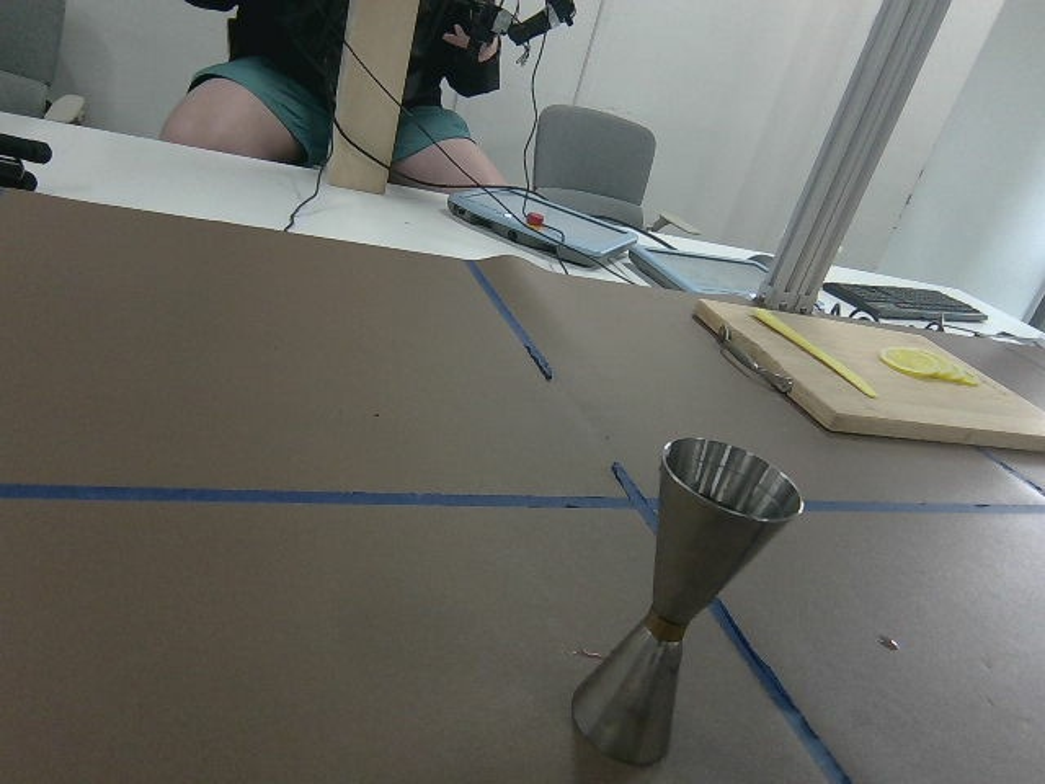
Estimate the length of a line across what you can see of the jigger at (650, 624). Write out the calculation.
Real size ~ 12.4 cm
Edge pixels: (587, 738), (747, 453)
Size in pixels = sqrt((747 - 587)**2 + (738 - 453)**2) = 327 px
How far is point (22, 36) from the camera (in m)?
1.830
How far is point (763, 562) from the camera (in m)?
0.426
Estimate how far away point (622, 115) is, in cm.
278.3
